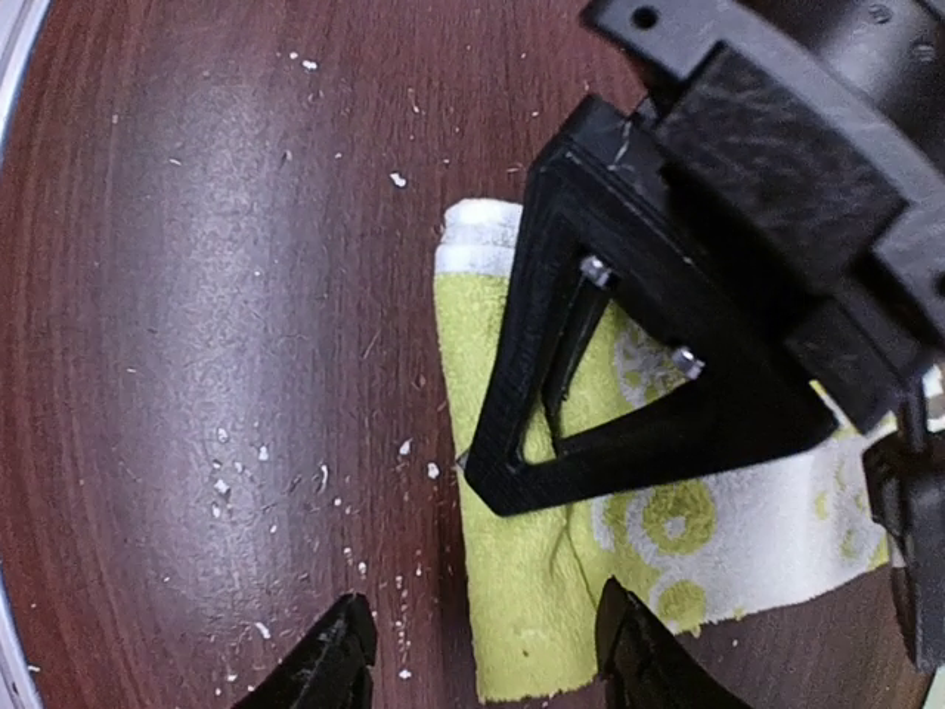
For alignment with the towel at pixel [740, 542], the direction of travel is right.
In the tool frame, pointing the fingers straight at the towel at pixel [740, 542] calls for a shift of 7.9 cm right and 2.1 cm down.
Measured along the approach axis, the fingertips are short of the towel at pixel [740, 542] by 3.6 cm.
